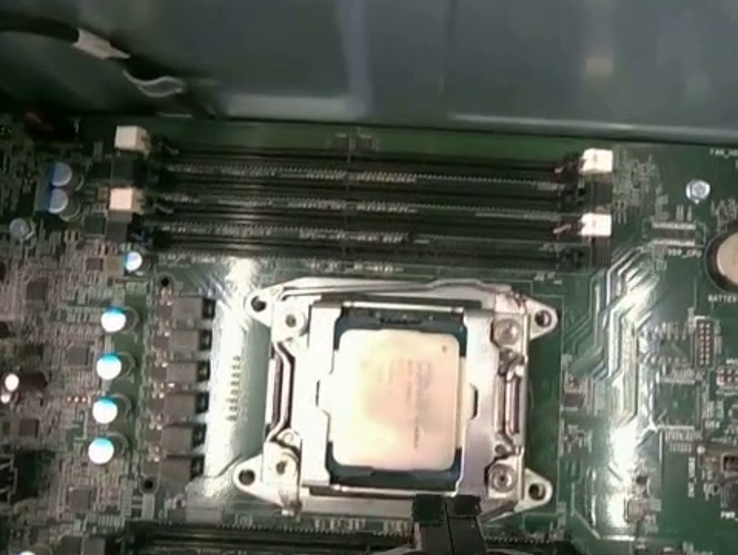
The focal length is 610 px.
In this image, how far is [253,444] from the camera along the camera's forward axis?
200mm

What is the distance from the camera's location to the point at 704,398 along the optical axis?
0.194 m

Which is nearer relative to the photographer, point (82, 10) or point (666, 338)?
point (82, 10)

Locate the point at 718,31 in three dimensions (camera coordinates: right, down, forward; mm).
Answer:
(82, -58, 138)

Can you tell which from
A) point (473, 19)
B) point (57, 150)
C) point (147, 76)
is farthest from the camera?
point (57, 150)

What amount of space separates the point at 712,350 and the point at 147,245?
0.190m

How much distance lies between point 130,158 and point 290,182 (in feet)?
0.164

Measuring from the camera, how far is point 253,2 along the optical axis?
14.7cm

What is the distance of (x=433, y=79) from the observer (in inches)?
6.93

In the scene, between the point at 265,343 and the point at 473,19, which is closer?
the point at 473,19

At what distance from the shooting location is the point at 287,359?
7.77 inches

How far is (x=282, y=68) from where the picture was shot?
0.184m

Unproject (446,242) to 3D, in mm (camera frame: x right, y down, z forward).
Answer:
(26, -11, 203)

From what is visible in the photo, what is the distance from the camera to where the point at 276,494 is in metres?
0.195

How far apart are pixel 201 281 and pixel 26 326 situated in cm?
5.9

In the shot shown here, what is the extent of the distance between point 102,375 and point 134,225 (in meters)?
0.048

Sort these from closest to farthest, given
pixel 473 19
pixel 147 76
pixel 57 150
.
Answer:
pixel 473 19, pixel 147 76, pixel 57 150

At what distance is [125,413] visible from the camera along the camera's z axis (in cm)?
20.1

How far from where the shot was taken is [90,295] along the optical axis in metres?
0.208

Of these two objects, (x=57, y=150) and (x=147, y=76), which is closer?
(x=147, y=76)

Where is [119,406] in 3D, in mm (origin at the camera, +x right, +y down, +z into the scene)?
(-79, 41, 198)

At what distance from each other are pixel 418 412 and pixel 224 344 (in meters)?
0.067

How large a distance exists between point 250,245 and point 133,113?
6.3cm
